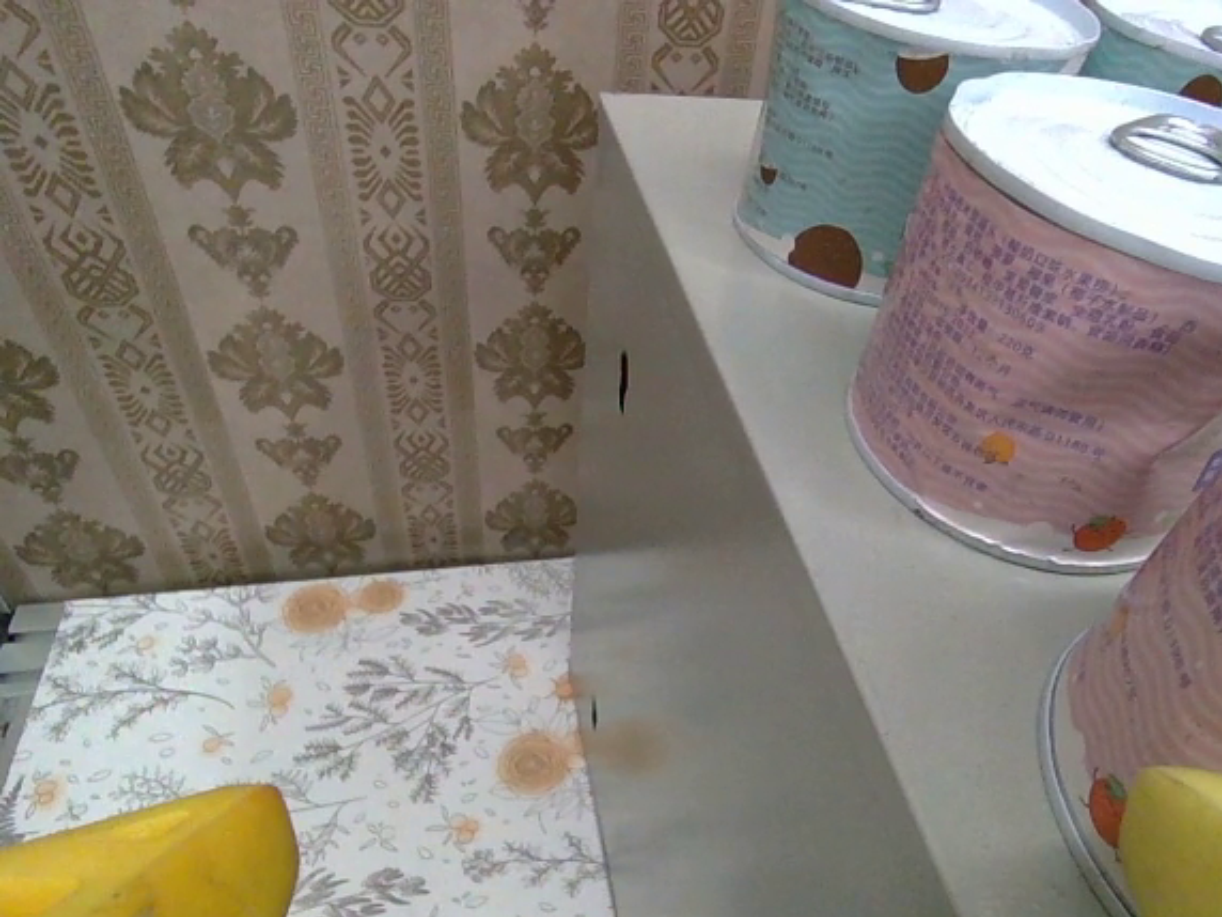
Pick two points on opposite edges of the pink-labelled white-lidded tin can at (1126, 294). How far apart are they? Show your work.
True span ≈ 9.4 cm
Opposite edges: (1033, 565), (1192, 102)
Apparent span = sqrt((1192 - 1033)^2 + (565 - 102)^2) = 490 px
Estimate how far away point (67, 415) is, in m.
0.45
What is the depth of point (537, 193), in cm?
42.4
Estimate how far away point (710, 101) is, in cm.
29.1
